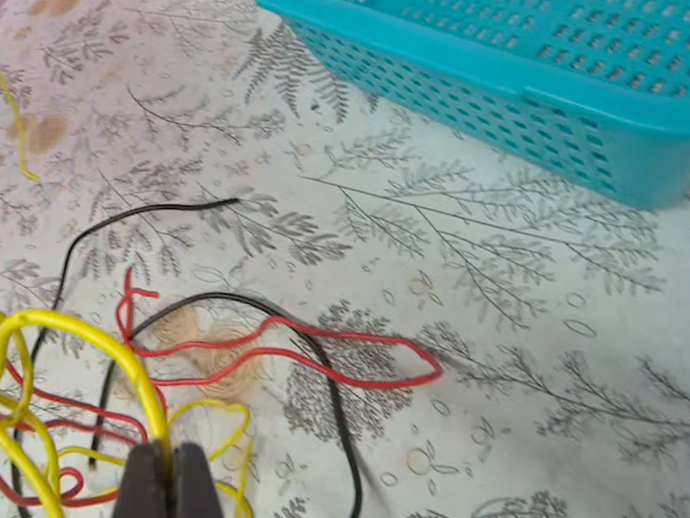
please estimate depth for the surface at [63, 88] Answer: About 18.8 in.
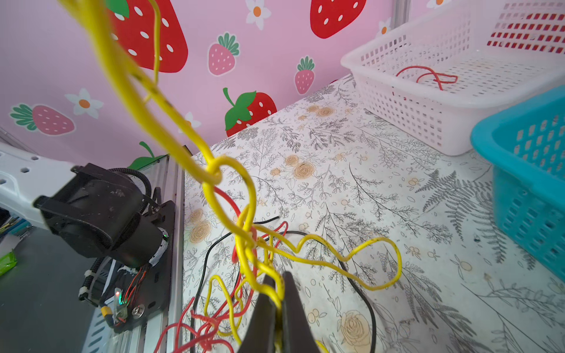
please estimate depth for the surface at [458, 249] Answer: About 8.0 in.
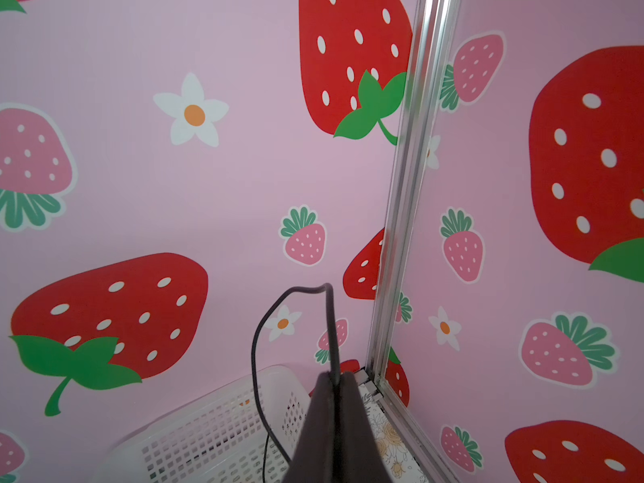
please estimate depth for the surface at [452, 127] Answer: About 13.5 in.
